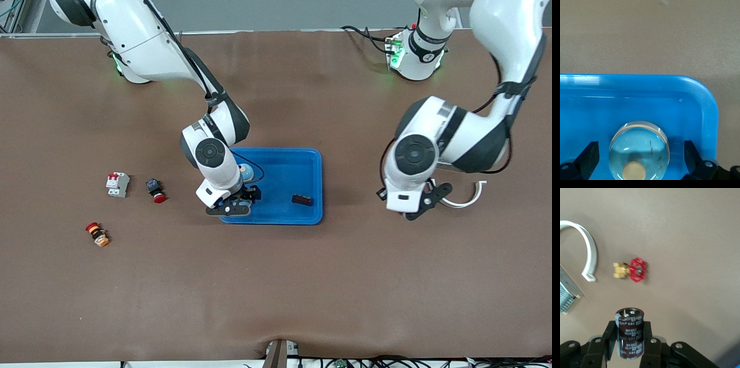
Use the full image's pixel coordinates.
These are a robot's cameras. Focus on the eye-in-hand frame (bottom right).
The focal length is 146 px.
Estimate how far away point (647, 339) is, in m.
0.123
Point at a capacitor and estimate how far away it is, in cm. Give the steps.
Location: (629, 334)
Edge pixels: (629, 307), (630, 359)
Size in pixels = sqrt((630 - 629)^2 + (359 - 307)^2) = 52 px
True size ≈ 5.4 cm
Depth = focal length * true size / size in pixels = 146 * 5.4 / 52 = 15.2 cm
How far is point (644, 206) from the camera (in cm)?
31.0
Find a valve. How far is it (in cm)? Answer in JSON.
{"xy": [630, 269], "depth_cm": 29.0}
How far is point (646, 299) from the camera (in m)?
0.341
